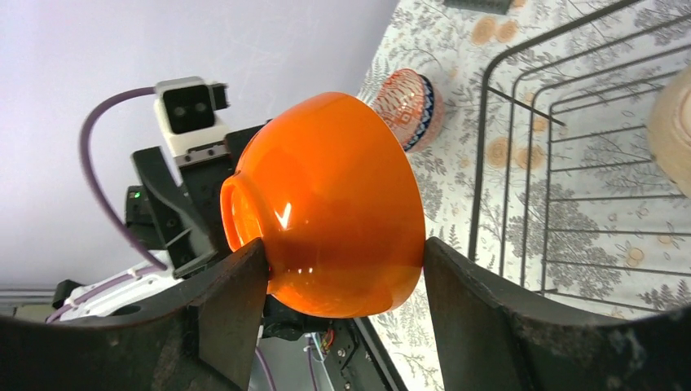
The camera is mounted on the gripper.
the spot at pixel (570, 281) distance from viewpoint: 343 millimeters
range to the spot at pixel (640, 136): 314 millimeters
the spot at pixel (334, 196) camera distance: 133 millimeters
extra camera distance the spot at pixel (99, 289) compared to the spot at pixel (336, 213): 303 millimeters
3D distance between the spot at pixel (279, 282) and the spot at pixel (640, 136): 349 millimeters
3D dist the spot at pixel (99, 289) to the spot at pixel (570, 281): 538 millimeters
camera depth of the spot at pixel (279, 282): 147 millimeters
